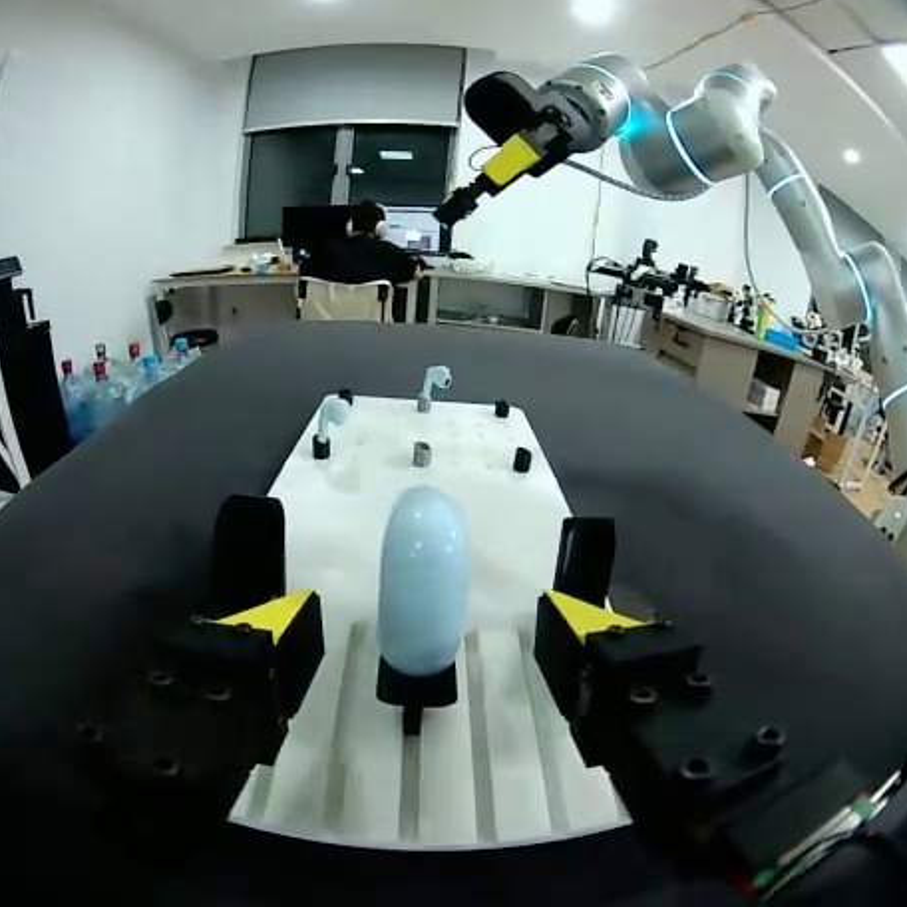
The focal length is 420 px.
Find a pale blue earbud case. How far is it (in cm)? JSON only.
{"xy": [422, 573], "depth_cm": 9.5}
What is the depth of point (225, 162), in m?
2.406
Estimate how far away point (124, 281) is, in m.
1.783
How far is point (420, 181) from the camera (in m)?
2.549
